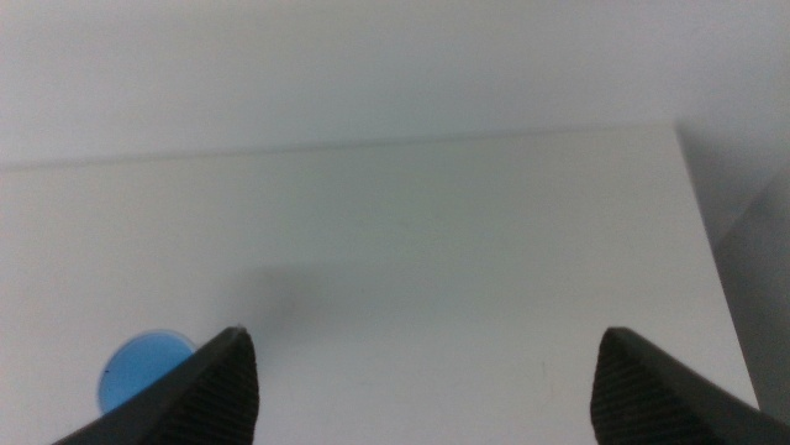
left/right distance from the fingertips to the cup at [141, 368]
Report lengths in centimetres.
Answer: 18.5 cm left
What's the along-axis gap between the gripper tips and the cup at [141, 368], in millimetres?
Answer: 235 mm
